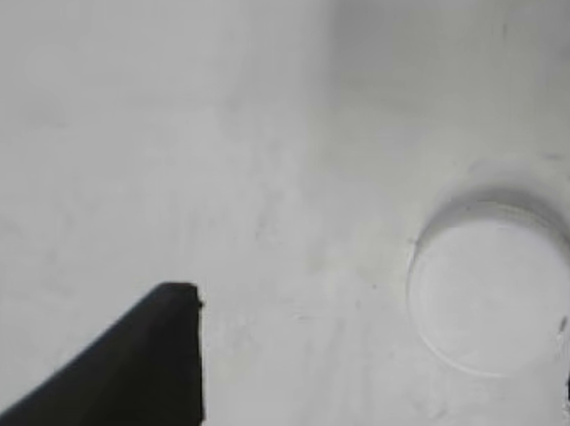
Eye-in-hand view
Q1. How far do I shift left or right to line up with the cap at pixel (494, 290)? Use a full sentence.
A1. Seen from the wrist camera, the cap at pixel (494, 290) is offset from the fingertips by 2.6 centimetres to the right.

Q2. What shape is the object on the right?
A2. It is round, like a short disc.

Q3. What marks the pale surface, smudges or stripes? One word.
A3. Smudges

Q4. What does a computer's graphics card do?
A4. It processes and produces the images shown on the screen.

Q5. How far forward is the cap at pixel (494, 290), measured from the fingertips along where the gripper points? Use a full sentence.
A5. The axial distance from the jaws to the cap at pixel (494, 290) is 6.0 centimetres.

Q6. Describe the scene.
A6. A white, cap-like item sits on a pale, slightly dirty surface toward the right. A dark, pointed piece, probably part of the gripper, enters from the lower left. A soft shadow falls across the upper right.

